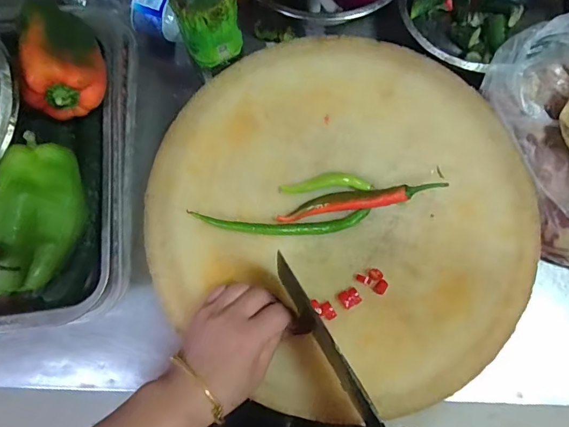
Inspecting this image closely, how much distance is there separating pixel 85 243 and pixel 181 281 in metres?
0.105

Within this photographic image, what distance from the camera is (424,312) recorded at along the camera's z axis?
0.418 meters

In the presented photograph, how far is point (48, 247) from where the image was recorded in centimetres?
37.0

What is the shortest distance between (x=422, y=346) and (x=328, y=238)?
141 mm

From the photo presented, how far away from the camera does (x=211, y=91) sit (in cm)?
45.8

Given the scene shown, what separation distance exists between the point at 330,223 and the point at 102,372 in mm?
305

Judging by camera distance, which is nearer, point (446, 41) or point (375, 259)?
point (375, 259)

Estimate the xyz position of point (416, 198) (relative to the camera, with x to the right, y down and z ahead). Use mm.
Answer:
(145, -16, 449)

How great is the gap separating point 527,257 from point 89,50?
1.644 ft

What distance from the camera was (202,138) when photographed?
17.61 inches

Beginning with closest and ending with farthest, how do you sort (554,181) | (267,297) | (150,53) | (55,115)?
1. (267,297)
2. (55,115)
3. (554,181)
4. (150,53)

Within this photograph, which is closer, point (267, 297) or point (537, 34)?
point (267, 297)

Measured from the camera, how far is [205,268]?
1.371 feet

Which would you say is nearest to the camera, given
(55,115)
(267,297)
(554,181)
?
(267,297)

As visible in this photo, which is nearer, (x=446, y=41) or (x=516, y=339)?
(x=516, y=339)

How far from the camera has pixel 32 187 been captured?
1.182ft

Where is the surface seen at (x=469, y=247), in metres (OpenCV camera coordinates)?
(0.194, 0.035, 0.432)

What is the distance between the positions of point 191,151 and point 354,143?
183 mm

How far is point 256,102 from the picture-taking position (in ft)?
1.509

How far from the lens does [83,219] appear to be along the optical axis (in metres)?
0.401

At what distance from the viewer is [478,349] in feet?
1.332

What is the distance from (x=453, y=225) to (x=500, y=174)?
0.077 metres

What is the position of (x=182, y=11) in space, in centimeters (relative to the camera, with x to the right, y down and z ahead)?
(-9.6, -19.1, 37.9)
